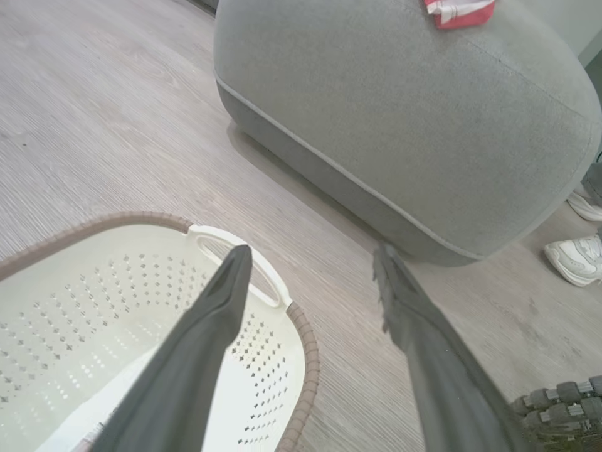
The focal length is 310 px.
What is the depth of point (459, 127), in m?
0.38
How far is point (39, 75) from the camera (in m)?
0.56
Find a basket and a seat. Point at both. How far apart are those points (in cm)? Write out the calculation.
Basket: pixel (48, 314), depth ~ 25.2 cm
Seat: pixel (399, 126), depth ~ 41.3 cm
Gap in the image plane ~ 39.5 cm
Depth gap = 41.3 - 25.2 = 16.1 cm
Straight-line distance = sqrt(gap in the image plane**2 + depth gap**2) = sqrt(39.5**2 + 16.1**2) = 42.7 cm
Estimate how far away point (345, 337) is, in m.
0.44
